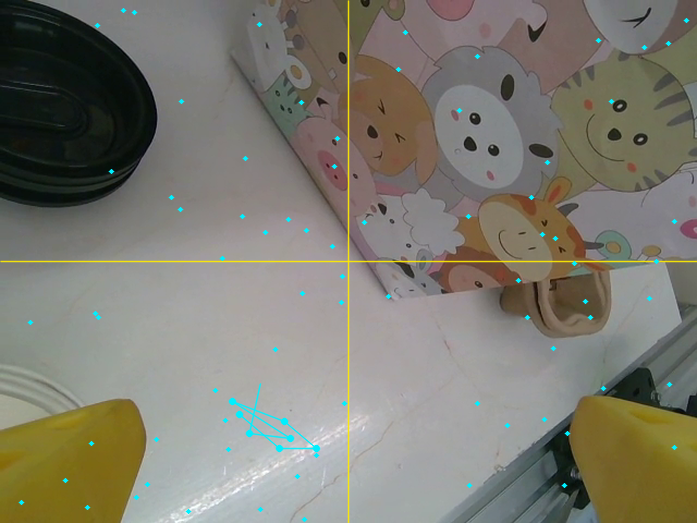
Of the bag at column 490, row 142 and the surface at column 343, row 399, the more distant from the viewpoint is the surface at column 343, row 399.
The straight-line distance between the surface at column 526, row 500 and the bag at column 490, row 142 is 33.5 centimetres.
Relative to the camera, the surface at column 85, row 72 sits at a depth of 21.7 centimetres.
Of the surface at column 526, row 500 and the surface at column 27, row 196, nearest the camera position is the surface at column 27, row 196.
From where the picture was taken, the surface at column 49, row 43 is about 20.5 centimetres away.
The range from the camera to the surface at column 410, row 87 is 20.4 centimetres.
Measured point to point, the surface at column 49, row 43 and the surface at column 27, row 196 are 7.8 centimetres apart.
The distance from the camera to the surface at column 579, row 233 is 18.6 centimetres.
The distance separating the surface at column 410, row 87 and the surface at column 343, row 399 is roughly 20.2 centimetres.
